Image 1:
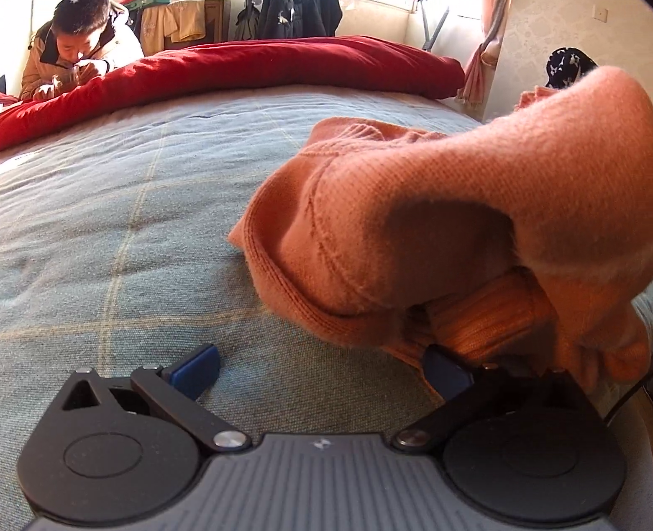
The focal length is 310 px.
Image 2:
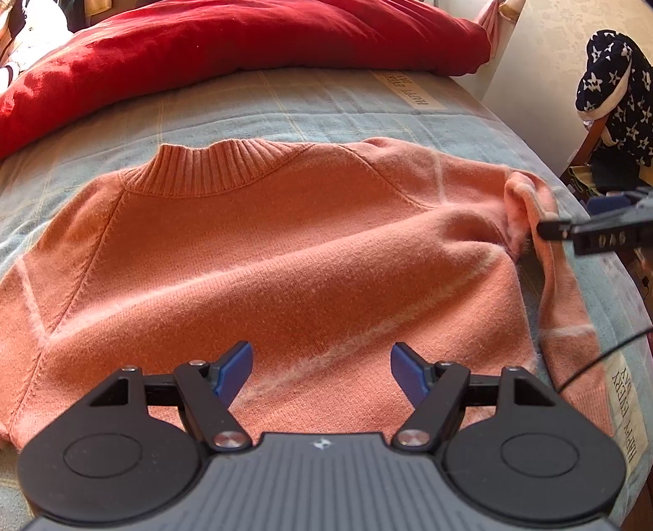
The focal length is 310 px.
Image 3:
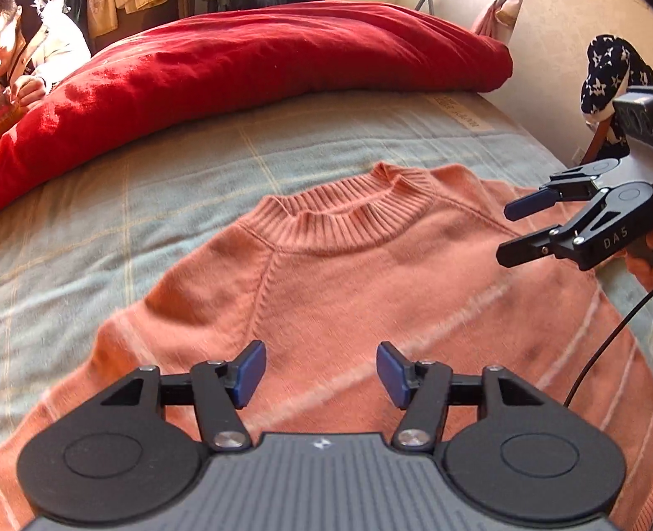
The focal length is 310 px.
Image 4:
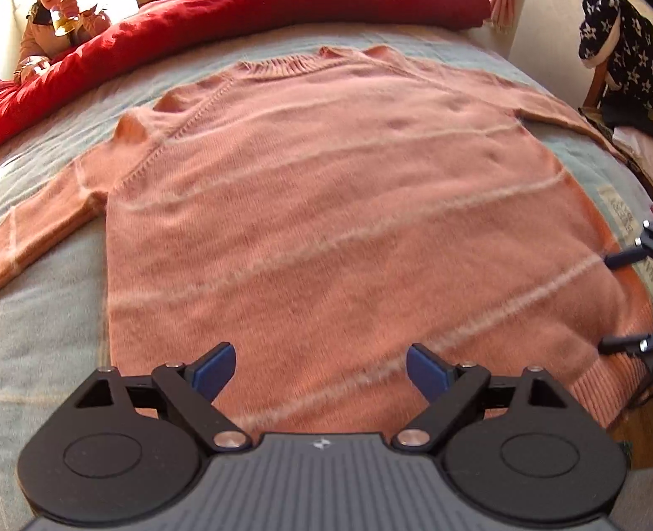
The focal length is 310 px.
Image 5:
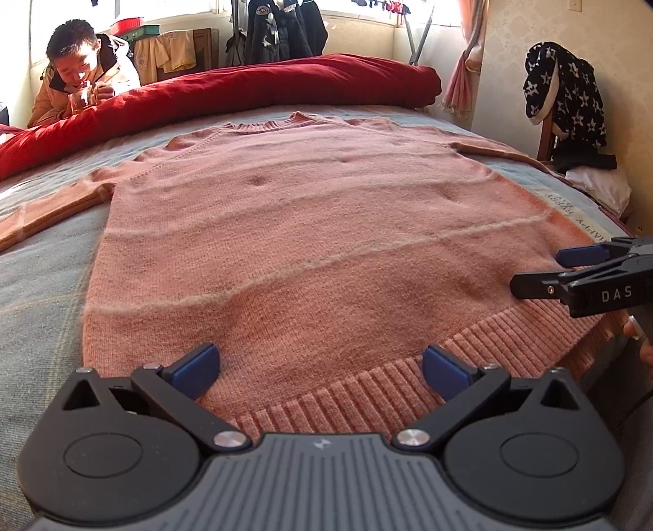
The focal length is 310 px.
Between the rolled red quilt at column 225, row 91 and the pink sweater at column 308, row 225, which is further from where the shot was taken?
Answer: It would be the rolled red quilt.
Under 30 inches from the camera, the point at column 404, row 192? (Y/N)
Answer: Y
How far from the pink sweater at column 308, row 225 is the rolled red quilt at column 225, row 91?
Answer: About 23.1 inches.
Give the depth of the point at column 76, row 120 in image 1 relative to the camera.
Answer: Approximately 17.6 inches.
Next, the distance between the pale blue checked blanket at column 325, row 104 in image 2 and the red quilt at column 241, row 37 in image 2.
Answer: Somewhere around 6.7 inches.
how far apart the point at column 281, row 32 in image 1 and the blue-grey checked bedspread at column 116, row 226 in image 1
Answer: Roughly 55.8 inches.
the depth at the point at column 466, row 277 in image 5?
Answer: Maybe 7.6 inches.
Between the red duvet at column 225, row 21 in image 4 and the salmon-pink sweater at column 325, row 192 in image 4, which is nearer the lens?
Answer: It looks like the salmon-pink sweater is nearer.
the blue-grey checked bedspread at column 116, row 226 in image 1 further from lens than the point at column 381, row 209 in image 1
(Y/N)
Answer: Y
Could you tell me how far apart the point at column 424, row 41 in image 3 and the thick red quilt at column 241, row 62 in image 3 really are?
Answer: Looks like 14.2 inches.
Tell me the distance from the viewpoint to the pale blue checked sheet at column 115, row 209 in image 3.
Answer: About 10.4 inches.
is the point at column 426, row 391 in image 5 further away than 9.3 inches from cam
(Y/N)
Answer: N
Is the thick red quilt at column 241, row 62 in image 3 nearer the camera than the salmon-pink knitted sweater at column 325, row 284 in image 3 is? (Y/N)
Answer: N
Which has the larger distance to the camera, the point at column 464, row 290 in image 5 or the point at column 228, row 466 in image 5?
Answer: The farther one is the point at column 464, row 290 in image 5.
